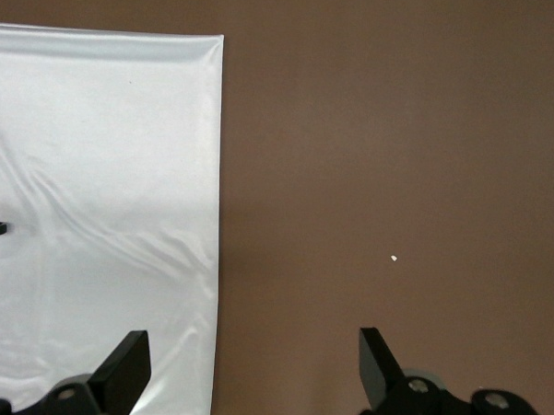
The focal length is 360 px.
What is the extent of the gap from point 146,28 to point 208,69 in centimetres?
11.8

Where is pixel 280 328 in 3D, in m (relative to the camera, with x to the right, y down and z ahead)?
(0.007, 0.213, 0.625)

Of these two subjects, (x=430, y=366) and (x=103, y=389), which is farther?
(x=430, y=366)

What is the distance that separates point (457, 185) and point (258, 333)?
425 millimetres

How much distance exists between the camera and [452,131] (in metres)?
0.585

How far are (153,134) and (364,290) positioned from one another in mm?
442

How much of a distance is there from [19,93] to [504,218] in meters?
0.832

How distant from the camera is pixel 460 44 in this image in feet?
1.866

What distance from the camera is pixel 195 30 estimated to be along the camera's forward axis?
0.565 m

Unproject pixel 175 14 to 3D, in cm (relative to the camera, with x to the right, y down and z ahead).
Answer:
(-16.1, -30.8, 56.2)

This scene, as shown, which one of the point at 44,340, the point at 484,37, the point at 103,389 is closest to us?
the point at 103,389

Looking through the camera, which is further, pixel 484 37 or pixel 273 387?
pixel 273 387

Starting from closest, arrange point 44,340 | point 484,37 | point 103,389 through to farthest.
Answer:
point 103,389 → point 484,37 → point 44,340

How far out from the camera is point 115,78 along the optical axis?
57.2 cm

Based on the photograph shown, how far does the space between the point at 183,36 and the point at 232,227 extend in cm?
31.9

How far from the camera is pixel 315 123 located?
1.914 ft

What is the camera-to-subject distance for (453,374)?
2.088 ft

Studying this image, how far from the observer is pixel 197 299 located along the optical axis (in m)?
0.615

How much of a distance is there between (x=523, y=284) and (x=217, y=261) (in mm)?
534

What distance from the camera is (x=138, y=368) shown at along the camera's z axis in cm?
14.0

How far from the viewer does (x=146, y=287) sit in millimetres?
614

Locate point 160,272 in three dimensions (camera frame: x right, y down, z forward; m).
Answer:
(-0.198, 0.112, 0.610)
